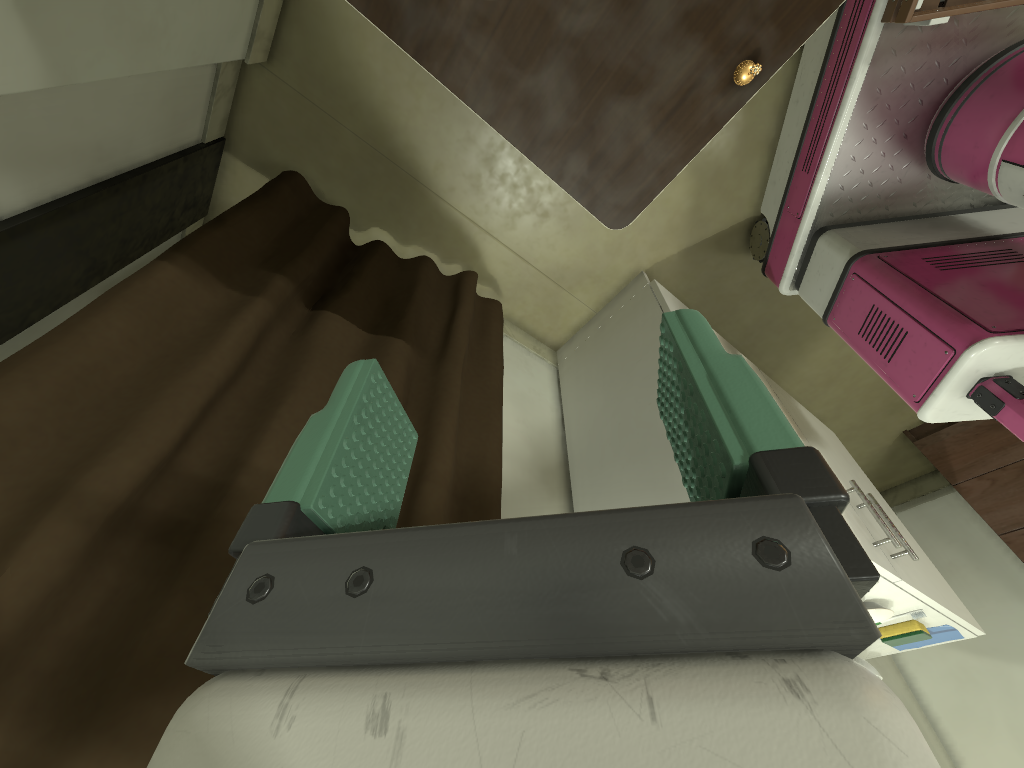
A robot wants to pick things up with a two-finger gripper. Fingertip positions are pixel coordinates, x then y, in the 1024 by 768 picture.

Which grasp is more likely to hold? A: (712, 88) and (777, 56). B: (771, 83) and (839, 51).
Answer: A

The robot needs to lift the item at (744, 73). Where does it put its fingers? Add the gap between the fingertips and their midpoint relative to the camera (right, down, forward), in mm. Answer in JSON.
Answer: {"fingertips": [[720, 80], [767, 65]], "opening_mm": 36, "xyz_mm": [195, -261, 340]}

